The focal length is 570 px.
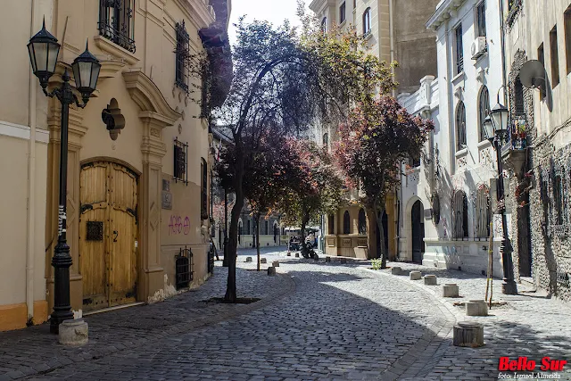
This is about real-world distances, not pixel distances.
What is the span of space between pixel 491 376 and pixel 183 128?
10.9 metres

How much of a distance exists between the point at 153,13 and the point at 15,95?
16.5ft

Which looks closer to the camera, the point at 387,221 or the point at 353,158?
the point at 353,158

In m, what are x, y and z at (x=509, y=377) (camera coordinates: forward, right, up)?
(6.02, 2.36, -1.97)

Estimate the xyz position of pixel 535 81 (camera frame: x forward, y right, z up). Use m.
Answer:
(12.88, 5.64, 2.45)

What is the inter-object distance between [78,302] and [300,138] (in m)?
7.13

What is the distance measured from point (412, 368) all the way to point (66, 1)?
851 centimetres

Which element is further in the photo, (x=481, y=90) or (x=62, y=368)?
(x=481, y=90)

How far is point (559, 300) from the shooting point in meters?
12.1

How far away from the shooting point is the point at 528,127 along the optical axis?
14.5 m

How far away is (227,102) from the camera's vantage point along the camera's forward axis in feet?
44.2

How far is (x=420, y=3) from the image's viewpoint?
32125 mm

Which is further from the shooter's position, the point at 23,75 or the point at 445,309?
the point at 445,309

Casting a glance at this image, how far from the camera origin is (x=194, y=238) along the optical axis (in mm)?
16078

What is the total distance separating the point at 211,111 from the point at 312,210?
22.2 meters

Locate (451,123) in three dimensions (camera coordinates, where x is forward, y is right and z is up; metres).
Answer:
(23.06, 6.71, 2.70)

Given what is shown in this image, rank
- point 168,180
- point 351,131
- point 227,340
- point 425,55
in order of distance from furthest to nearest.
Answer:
point 425,55 → point 351,131 → point 168,180 → point 227,340

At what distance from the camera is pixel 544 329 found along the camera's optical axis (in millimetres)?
8938

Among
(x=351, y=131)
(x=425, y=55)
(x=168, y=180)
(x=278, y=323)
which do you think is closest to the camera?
(x=278, y=323)

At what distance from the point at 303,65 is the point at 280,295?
578 cm

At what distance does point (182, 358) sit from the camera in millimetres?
7348

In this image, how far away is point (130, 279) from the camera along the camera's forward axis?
12312mm

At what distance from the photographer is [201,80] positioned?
15.5 metres
